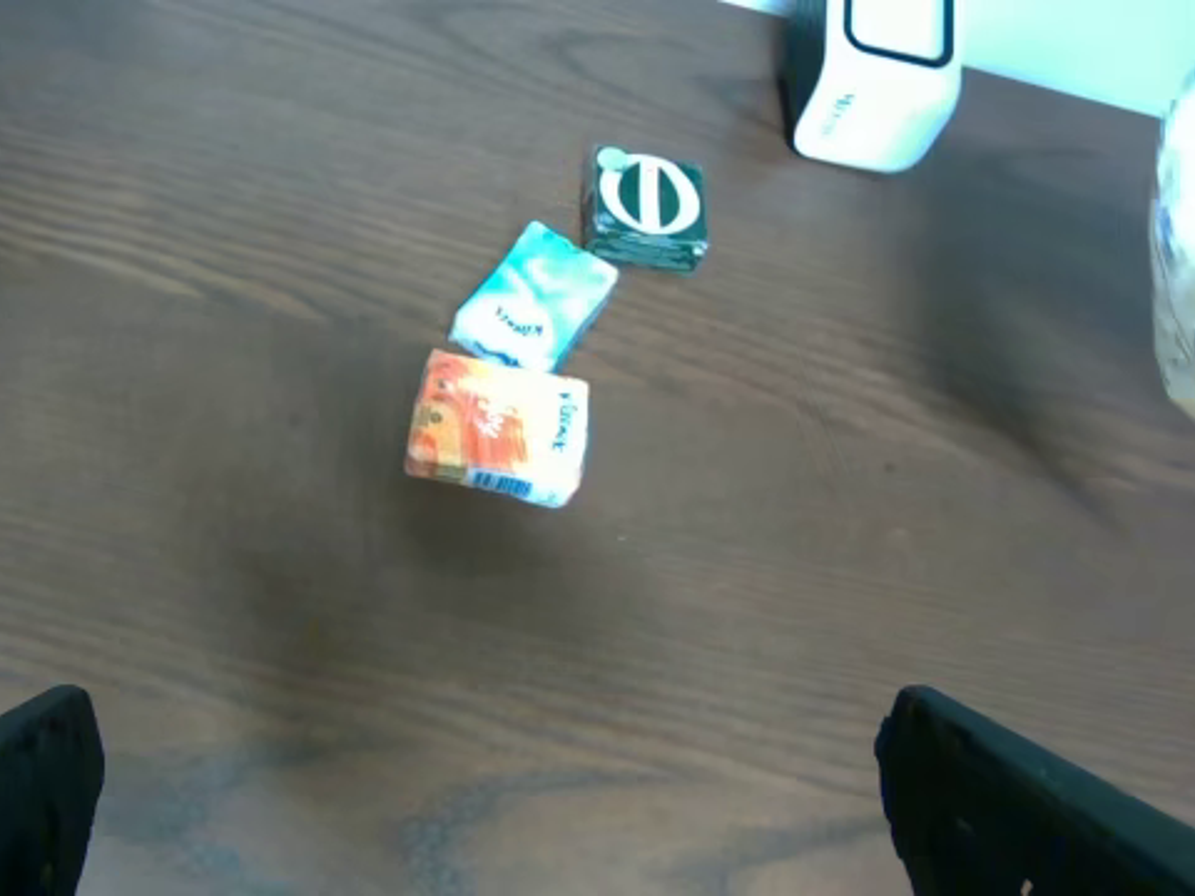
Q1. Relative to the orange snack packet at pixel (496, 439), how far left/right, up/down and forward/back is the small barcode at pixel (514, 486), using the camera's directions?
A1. 7 mm right; 20 mm down; 4 mm forward

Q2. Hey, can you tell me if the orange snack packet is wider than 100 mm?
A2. no

